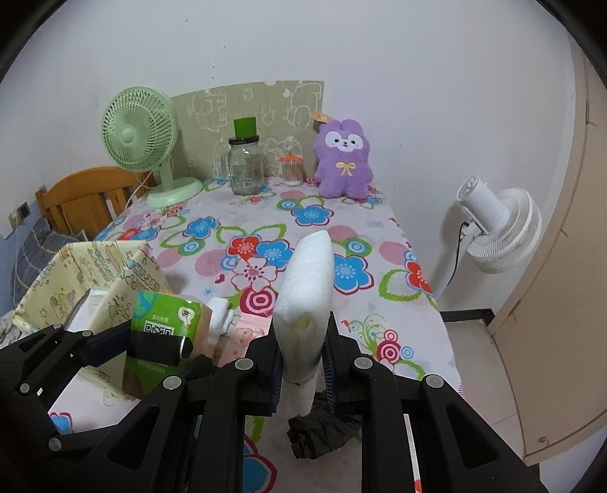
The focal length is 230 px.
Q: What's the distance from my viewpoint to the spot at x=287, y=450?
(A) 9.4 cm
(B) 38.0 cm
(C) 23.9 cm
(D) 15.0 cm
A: D
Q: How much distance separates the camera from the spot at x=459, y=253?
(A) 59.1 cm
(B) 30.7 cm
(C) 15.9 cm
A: A
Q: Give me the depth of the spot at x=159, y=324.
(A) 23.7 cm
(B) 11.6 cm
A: B
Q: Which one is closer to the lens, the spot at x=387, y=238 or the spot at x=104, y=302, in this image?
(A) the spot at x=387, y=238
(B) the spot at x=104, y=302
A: B
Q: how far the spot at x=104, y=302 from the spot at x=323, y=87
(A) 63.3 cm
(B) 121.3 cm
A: A
